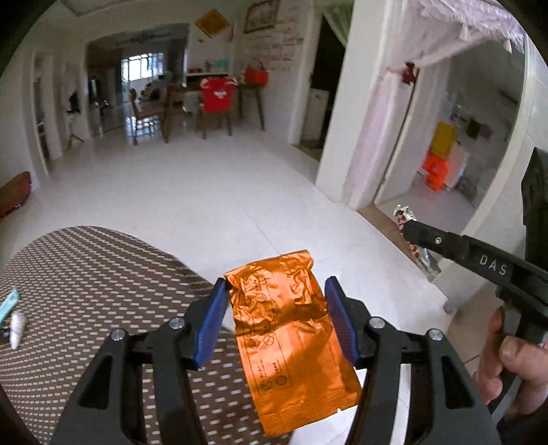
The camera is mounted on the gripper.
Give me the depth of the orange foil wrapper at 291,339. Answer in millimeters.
It's roughly 108 millimeters from the lens.
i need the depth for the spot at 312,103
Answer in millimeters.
I'd estimate 2495 millimeters.
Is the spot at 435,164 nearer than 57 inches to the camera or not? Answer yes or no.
no
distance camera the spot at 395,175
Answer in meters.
Roughly 1.685 meters.
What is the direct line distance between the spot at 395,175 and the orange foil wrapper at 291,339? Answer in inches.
78.8 inches
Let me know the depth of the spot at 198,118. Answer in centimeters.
Estimated at 312.8 centimeters.
